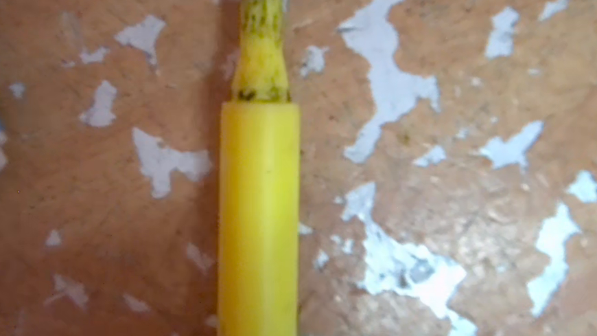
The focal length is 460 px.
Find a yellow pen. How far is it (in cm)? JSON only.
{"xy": [261, 116], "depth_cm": 8.1}
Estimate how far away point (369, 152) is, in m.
0.098
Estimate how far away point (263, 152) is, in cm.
8.1
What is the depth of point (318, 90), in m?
0.097
